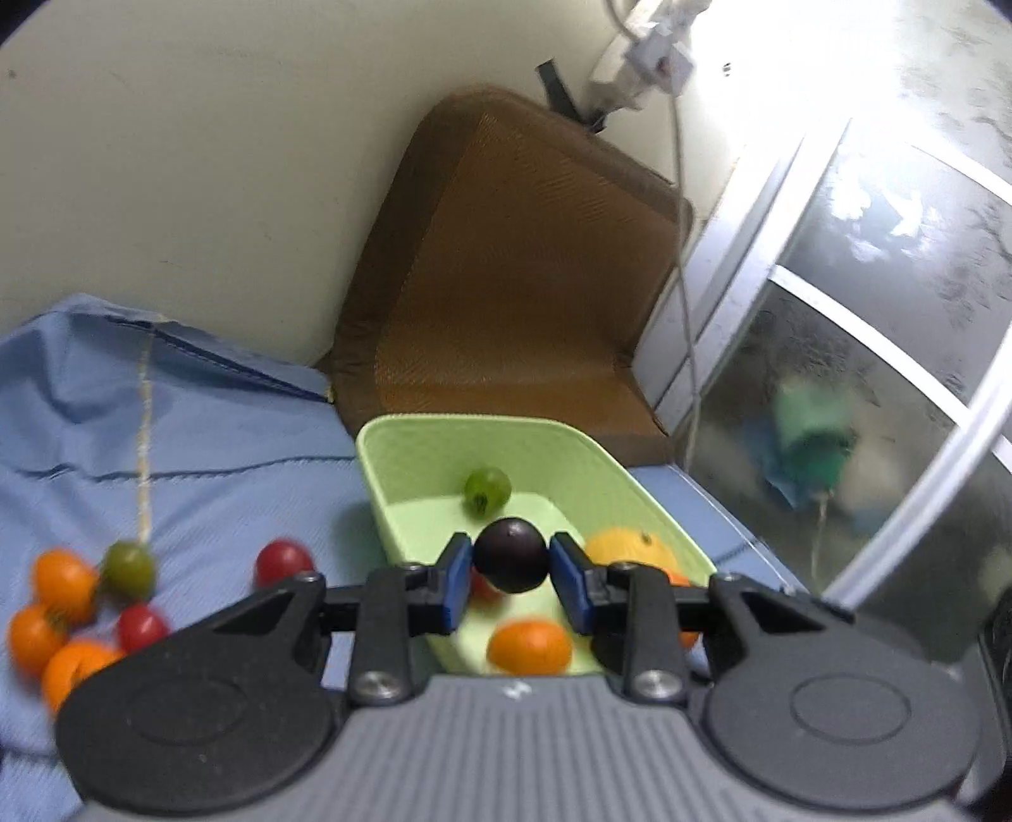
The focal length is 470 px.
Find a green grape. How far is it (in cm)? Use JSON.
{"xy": [487, 489], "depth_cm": 28.0}
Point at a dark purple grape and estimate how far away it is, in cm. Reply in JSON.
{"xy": [509, 552], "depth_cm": 14.6}
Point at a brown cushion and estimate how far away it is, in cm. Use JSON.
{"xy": [506, 285], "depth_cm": 40.0}
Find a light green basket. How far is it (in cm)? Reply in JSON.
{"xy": [379, 443], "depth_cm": 24.7}
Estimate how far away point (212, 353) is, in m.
0.286
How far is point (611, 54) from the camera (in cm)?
29.6
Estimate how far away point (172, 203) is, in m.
0.220
